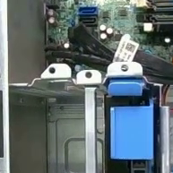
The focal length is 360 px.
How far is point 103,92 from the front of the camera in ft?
0.603

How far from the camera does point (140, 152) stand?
172 mm

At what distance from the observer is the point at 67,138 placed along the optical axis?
33.5 centimetres

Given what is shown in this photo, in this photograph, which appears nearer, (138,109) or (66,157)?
(138,109)

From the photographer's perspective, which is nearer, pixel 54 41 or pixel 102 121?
pixel 102 121

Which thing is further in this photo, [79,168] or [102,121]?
[79,168]

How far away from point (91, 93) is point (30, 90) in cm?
6.8

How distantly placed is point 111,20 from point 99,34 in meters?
0.018

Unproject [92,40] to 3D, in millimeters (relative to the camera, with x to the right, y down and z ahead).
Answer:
(5, -33, 262)

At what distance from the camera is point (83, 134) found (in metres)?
0.333

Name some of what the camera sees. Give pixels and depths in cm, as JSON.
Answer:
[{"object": "disk", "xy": [132, 135], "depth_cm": 17.3}]

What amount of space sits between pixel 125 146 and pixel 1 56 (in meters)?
0.074

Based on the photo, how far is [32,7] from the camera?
0.282m

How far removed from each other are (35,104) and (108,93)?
5.43 inches

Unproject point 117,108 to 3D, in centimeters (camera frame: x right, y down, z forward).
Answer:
(1.5, 1.1, 17.5)

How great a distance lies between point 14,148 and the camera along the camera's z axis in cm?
23.9

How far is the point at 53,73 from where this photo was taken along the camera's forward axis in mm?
181

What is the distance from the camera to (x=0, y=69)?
0.576 feet
